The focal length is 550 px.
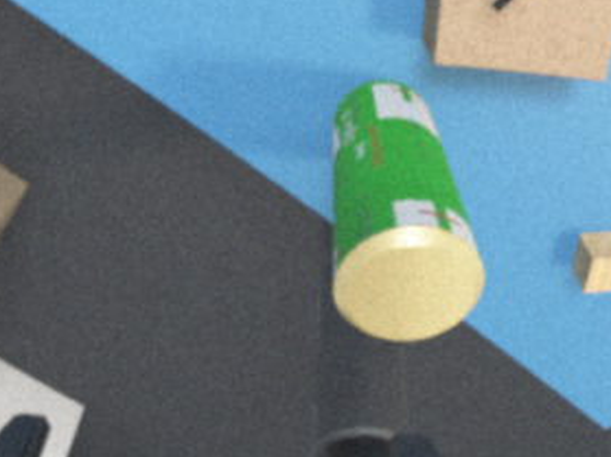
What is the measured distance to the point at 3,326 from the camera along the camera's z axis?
1.70 m

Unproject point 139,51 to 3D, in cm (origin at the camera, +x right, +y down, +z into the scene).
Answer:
(-8.7, -9.4, 27.3)

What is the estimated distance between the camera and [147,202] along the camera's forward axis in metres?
1.36

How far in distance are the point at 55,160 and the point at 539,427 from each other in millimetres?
1910

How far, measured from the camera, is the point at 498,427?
192.0 cm

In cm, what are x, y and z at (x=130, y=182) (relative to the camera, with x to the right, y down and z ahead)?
(-43.5, -11.5, 132.9)

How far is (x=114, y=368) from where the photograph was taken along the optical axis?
5.872 ft

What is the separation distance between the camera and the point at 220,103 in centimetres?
29.1

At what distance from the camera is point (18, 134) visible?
4.099ft

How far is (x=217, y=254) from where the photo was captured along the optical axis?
1459 mm

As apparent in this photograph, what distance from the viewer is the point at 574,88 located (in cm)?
27.4
